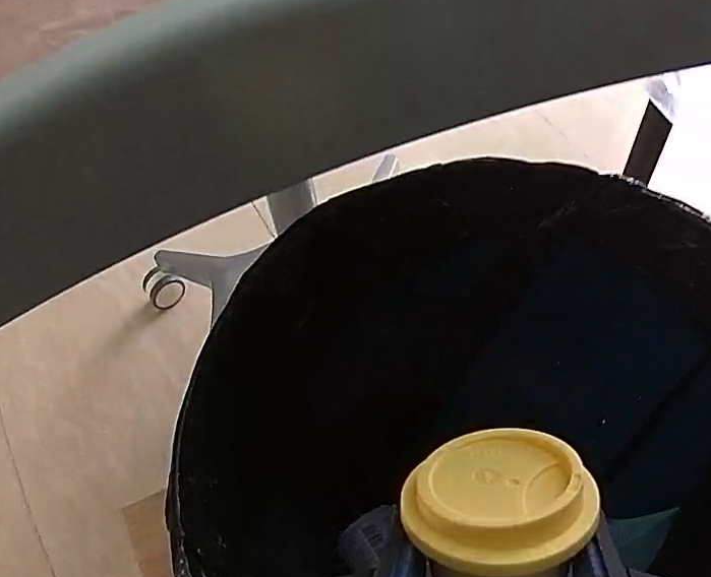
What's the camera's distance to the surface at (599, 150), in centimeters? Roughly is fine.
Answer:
111 centimeters, roughly.
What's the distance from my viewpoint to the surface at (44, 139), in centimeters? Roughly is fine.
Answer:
About 8 centimeters.
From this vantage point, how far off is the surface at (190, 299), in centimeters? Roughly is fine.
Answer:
I'd estimate 109 centimeters.
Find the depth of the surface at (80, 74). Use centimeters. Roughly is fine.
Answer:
Somewhere near 8 centimeters.
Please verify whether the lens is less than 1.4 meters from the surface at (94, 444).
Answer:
yes
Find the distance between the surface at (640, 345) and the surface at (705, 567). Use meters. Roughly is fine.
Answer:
That's roughly 0.10 meters.
